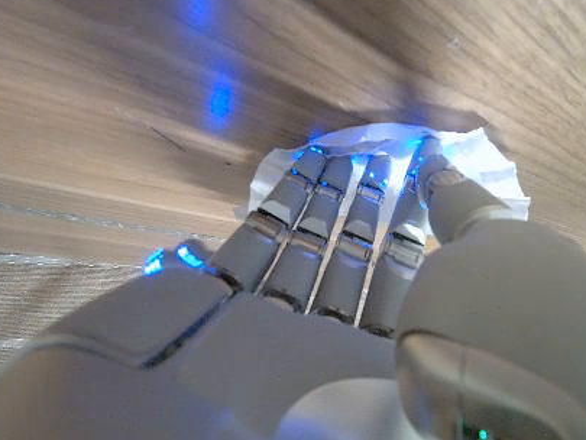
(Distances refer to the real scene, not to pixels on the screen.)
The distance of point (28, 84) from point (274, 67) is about 8 centimetres.
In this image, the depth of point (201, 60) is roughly 11 centimetres.
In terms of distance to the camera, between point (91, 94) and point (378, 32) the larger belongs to point (91, 94).
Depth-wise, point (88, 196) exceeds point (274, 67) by 9 centimetres.
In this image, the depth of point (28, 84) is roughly 13 centimetres.
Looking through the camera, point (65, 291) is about 41 centimetres away.
